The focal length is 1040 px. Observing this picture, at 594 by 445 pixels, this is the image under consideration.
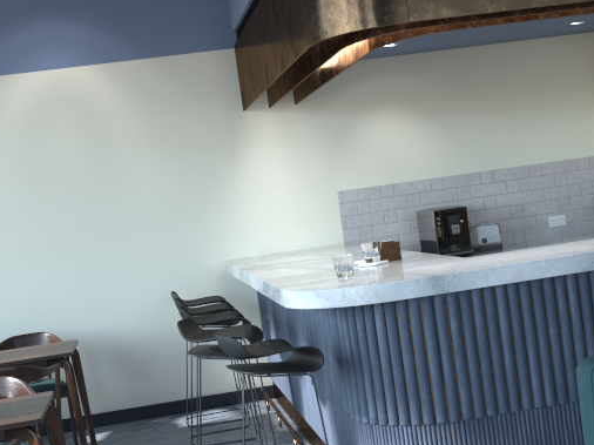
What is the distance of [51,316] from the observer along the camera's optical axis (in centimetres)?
770

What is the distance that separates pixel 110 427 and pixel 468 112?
3653mm

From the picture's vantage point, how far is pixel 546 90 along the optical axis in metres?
8.28

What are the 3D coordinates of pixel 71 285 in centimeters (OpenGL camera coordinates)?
(-168, -47, -772)

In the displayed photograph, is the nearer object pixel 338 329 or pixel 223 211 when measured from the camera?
pixel 338 329

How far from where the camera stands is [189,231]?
309 inches

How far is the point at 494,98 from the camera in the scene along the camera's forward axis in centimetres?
821

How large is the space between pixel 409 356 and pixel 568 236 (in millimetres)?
4150

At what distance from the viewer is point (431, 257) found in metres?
5.38

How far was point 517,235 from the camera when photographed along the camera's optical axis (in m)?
8.25

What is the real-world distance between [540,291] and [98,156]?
4205 millimetres

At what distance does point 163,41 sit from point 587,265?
14.1 ft

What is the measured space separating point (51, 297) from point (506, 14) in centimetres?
425

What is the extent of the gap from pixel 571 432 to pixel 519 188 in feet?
13.0

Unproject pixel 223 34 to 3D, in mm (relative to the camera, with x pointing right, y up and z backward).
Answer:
(-555, 1418, -7885)

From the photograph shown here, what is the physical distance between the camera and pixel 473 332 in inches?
175

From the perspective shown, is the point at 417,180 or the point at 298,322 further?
the point at 417,180

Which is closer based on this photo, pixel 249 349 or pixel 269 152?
pixel 249 349

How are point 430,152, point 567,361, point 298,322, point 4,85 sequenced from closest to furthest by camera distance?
point 567,361, point 298,322, point 4,85, point 430,152

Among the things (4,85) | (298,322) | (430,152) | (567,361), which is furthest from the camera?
(430,152)

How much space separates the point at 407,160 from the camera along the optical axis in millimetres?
8112

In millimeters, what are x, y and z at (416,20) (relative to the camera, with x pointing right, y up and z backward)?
(525, 890, -4616)

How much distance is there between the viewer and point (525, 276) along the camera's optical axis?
14.6 feet
